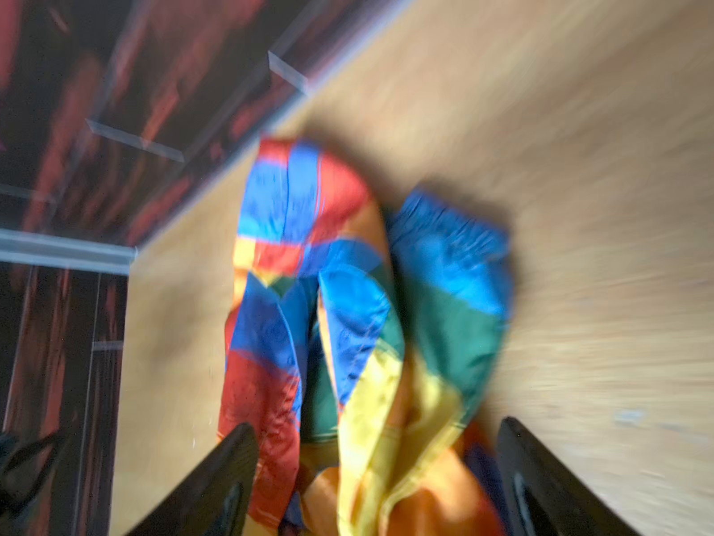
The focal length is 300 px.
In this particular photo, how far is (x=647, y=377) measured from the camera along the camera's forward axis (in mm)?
141

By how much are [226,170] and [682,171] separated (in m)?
0.501

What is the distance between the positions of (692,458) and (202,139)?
56.0 centimetres

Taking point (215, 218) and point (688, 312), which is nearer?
point (688, 312)

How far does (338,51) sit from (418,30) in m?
0.107

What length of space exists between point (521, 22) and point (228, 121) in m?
0.370

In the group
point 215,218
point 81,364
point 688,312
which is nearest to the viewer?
point 688,312

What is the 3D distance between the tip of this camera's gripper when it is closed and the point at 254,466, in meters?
0.040

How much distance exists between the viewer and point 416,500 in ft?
0.525

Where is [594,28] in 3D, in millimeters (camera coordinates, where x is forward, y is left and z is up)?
(172, -144, 136)

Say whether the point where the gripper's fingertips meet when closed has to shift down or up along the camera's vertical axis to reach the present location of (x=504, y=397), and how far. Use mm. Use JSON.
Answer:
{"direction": "down", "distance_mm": 26}

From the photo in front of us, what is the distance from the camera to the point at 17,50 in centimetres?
30.9

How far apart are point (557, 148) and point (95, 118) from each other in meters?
0.511

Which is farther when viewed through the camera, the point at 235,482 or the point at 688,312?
the point at 688,312

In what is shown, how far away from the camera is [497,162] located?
0.662 feet

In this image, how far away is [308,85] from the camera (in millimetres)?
366

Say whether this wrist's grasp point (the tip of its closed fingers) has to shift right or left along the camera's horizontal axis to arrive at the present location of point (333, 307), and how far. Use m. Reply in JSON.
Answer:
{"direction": "left", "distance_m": 0.020}

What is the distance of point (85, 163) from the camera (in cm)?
46.8

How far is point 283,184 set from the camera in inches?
10.82

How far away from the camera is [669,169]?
0.144 metres

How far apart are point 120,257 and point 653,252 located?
971 millimetres

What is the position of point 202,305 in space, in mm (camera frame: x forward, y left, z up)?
(473, 234, -54)

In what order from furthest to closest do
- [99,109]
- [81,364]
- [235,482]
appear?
[81,364]
[99,109]
[235,482]

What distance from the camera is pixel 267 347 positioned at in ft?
0.820

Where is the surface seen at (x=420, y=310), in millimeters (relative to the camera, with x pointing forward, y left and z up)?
(193, -42, -26)

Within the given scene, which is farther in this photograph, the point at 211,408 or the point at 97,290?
the point at 97,290

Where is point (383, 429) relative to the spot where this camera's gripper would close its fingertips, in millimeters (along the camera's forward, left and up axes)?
(70, -11, -33)
